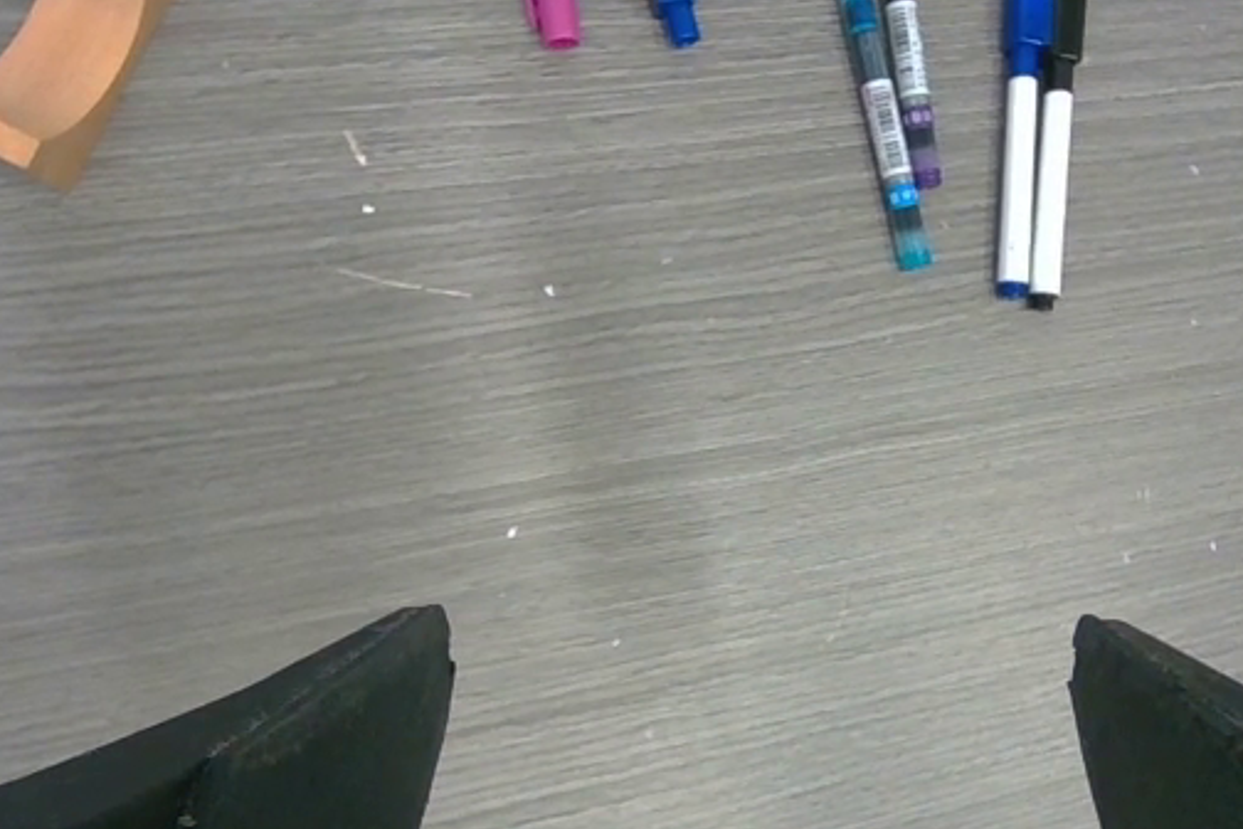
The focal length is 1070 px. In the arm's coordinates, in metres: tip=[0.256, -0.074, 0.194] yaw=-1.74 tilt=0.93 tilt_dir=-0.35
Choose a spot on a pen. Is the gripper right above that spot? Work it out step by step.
Pen: pixel (903, 203)
Going straight down, the gripper lands at: (628, 585)
Gap right in the picture ≈ 0.084 m
Gap up in the picture ≈ 0.120 m
Picture right, in the arm's axes = (cos(yaw), sin(yaw)) = (cos(-1.74), sin(-1.74)) = (-0.168, -0.986)
Picture up, in the arm's axes = (-sin(yaw), cos(yaw)) = (0.986, -0.168)
Move = gap right * picture right + gap up * picture up = 0.084 * (-0.168, -0.986) + 0.120 * (0.986, -0.168) = (0.104, -0.103) m
New position = tip + move = (0.256, -0.074) + (0.104, -0.103) = (0.360, -0.177) m
Distance to move = sqrt(0.104^2 + (-0.103)^2) = 0.146 m
Lined up (within 0.02 m)? 0.146 >= 0.02, so no
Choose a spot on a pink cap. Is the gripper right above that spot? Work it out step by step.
Pink cap: pixel (556, 8)
Going straight down, the gripper lands at: (628, 585)
Gap right in the picture ≈ -0.024 m
Gap up in the picture ≈ 0.168 m
Picture right, in the arm's axes = (cos(yaw), sin(yaw)) = (cos(-1.74), sin(-1.74)) = (-0.168, -0.986)
Picture up, in the arm's axes = (-sin(yaw), cos(yaw)) = (0.986, -0.168)
Move = gap right * picture right + gap up * picture up = -0.024 * (-0.168, -0.986) + 0.168 * (0.986, -0.168) = (0.170, -0.005) m
New position = tip + move = (0.256, -0.074) + (0.170, -0.005) = (0.426, -0.079) m
Distance to move = sqrt(0.170^2 + (-0.005)^2) = 0.170 m
Lined up (within 0.02 m)? 0.170 >= 0.02, so no
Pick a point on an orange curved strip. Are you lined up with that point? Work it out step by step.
Orange curved strip: pixel (25, 112)
Going straight down, the gripper lands at: (628, 585)
Gap right in the picture ≈ -0.157 m
Gap up in the picture ≈ 0.124 m
Picture right, in the arm's axes = (cos(yaw), sin(yaw)) = (cos(-1.74), sin(-1.74)) = (-0.168, -0.986)
Picture up, in the arm's axes = (-sin(yaw), cos(yaw)) = (0.986, -0.168)
Move = gap right * picture right + gap up * picture up = -0.157 * (-0.168, -0.986) + 0.124 * (0.986, -0.168) = (0.149, 0.134) m
New position = tip + move = (0.256, -0.074) + (0.149, 0.134) = (0.405, 0.060) m
Distance to move = sqrt(0.149^2 + 0.134^2) = 0.200 m
Lined up (within 0.02 m)? 0.200 >= 0.02, so no
